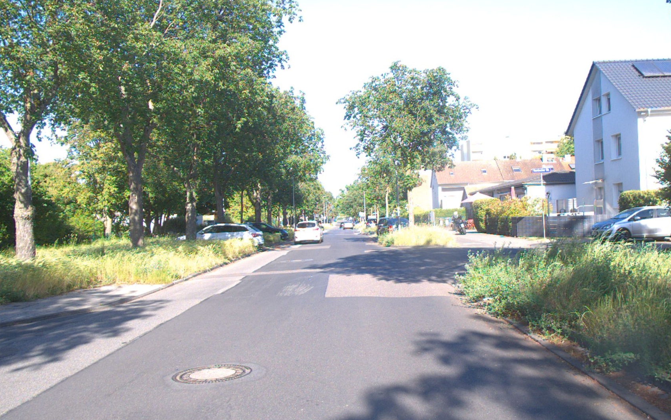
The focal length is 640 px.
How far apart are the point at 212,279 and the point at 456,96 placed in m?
19.0

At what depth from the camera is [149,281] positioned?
17.2 m

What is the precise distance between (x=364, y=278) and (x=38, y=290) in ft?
24.6

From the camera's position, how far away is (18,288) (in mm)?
13721

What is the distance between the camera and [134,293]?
15.3 m

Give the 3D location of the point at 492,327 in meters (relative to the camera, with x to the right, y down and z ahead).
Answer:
(2.17, 1.55, 8.76)

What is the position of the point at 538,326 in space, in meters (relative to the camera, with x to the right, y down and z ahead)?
(2.69, 1.48, 8.37)

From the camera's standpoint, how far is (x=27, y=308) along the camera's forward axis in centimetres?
1262

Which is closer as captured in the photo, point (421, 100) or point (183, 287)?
point (183, 287)

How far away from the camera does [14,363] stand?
754cm

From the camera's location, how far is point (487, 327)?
8785 millimetres

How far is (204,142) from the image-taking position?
3310cm

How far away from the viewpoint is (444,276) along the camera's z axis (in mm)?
16629

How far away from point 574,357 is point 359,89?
2968 centimetres

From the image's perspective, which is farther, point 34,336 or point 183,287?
point 183,287

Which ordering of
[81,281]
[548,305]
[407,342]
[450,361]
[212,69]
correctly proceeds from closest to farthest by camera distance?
[450,361] < [407,342] < [548,305] < [81,281] < [212,69]

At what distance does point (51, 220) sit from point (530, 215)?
87.2 ft

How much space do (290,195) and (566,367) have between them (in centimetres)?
6844

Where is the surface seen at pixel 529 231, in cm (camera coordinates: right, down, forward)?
(1029, 110, 3361)

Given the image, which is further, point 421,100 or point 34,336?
point 421,100

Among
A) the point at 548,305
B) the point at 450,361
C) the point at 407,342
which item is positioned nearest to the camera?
the point at 450,361

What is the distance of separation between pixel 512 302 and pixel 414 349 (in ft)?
8.75

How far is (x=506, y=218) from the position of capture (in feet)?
121
